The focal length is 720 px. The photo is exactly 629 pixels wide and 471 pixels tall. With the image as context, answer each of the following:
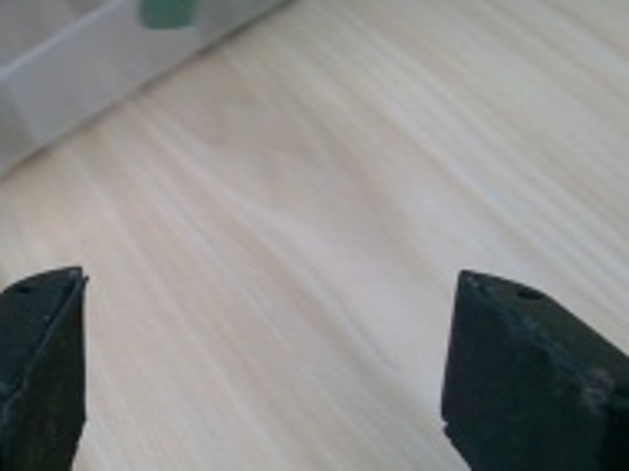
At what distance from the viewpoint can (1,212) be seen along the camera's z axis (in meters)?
0.277

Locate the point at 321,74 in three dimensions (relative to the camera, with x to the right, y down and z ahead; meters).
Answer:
(0.002, -0.064, 0.293)

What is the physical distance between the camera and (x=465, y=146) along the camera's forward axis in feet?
0.866

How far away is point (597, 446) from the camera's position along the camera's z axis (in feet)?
0.241

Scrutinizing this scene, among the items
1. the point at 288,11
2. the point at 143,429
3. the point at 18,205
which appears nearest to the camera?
the point at 143,429

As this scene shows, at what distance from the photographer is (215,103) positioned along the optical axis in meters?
0.293

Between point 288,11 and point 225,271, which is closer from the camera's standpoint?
point 225,271

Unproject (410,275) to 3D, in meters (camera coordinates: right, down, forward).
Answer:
(0.030, 0.013, 0.238)

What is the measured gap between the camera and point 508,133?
0.868 ft

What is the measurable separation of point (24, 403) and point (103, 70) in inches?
8.99

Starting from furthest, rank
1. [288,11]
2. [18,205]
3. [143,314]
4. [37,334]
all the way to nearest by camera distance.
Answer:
[288,11] > [18,205] > [143,314] > [37,334]

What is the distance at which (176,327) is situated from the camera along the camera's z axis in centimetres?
23.8

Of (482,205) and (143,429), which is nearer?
(143,429)

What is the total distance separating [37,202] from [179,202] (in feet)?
0.201

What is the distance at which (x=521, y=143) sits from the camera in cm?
26.1

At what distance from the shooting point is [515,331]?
89mm

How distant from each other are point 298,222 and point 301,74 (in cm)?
7.2

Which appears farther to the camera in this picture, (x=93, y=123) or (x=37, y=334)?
(x=93, y=123)

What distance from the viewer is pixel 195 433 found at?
0.710 ft

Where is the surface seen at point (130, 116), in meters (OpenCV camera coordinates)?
(-0.078, -0.050, 0.296)

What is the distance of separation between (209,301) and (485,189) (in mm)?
100

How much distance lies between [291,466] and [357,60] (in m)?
0.164

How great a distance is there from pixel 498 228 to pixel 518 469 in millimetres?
163
